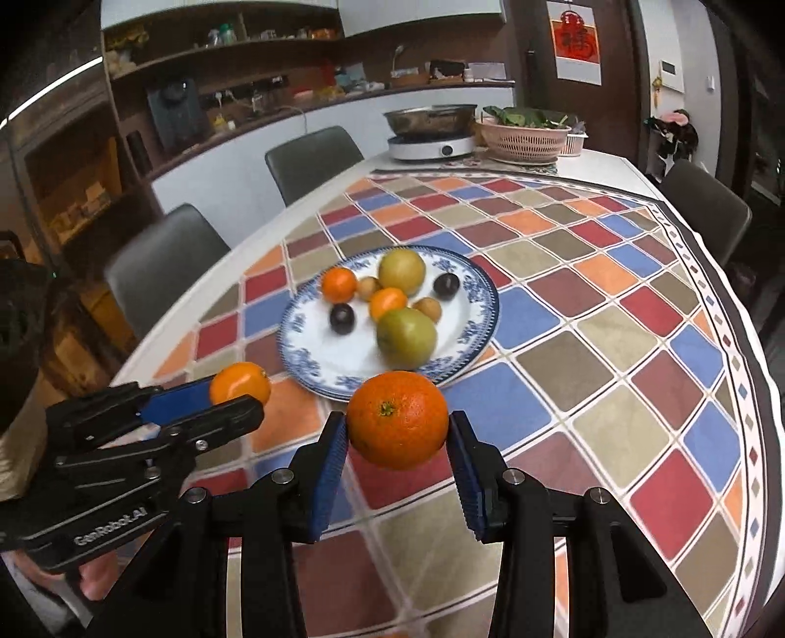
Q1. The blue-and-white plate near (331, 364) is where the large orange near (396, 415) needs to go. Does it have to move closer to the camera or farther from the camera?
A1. farther

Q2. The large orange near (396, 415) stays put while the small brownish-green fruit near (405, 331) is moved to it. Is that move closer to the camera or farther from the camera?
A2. closer

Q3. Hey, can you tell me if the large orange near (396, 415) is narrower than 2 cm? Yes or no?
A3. No.

